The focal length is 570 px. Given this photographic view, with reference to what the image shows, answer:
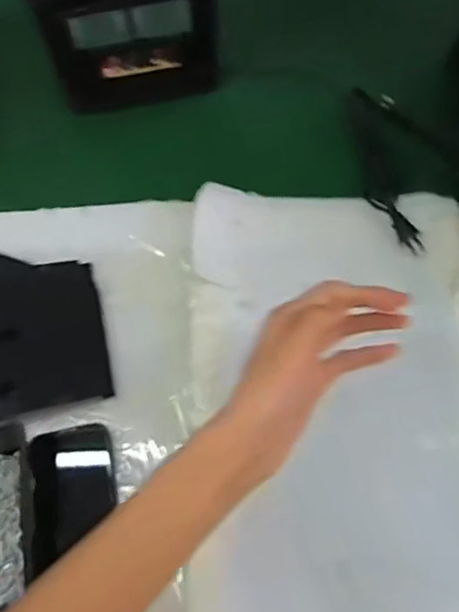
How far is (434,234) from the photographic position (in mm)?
611

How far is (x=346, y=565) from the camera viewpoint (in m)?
0.520

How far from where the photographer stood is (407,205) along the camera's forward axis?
24.45 inches

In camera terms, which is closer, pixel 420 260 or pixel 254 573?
pixel 254 573

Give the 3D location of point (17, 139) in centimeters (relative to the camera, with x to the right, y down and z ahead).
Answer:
(-28.4, -22.3, 72.5)

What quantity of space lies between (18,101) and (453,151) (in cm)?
54.8

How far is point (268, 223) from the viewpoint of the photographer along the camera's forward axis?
0.615 meters

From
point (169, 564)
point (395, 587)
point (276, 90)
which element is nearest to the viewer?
point (169, 564)

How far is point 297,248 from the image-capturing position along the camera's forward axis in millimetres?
608

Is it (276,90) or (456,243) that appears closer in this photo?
(456,243)

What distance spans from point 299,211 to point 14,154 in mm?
394

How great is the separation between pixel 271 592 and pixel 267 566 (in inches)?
0.67

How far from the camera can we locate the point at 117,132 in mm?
720

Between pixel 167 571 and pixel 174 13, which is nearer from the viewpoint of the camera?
pixel 167 571

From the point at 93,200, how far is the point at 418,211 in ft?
1.351

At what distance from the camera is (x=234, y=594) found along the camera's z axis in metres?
0.517

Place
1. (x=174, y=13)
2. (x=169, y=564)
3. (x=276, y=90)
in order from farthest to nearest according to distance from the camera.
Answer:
(x=276, y=90)
(x=174, y=13)
(x=169, y=564)

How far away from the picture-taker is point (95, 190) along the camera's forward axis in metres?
0.752

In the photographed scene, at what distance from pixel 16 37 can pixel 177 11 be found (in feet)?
0.744

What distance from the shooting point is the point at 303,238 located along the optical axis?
0.611 m

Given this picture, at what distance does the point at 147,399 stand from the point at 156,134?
1.120 ft

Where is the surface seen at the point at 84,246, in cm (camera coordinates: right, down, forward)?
(-16.0, -7.0, 62.8)

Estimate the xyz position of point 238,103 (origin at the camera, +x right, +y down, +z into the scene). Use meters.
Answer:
(0.012, -0.261, 0.698)
